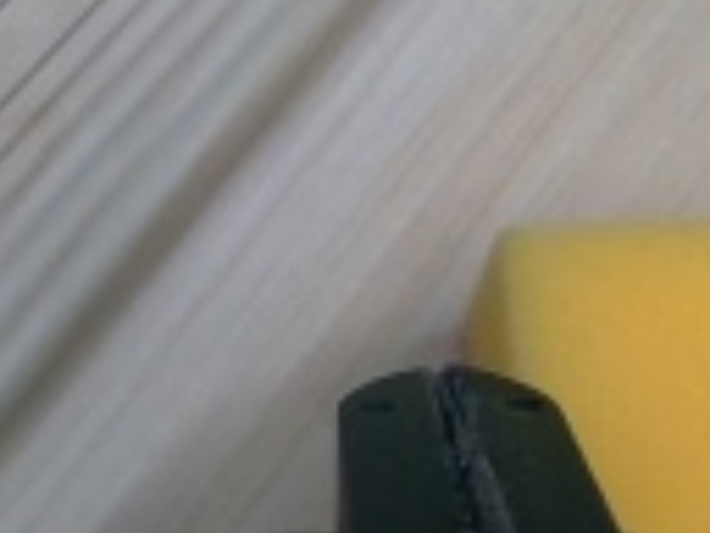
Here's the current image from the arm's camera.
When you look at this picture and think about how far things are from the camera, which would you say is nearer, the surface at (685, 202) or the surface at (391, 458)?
surface at (391, 458)
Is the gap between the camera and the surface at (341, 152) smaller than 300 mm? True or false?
True.
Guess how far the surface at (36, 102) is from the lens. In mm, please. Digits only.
145
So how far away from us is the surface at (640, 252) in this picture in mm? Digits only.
136
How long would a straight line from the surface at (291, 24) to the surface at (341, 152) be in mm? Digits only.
18
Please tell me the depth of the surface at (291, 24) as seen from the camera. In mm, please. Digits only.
152
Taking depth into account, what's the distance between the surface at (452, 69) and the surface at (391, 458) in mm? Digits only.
73
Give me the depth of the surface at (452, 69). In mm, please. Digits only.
151
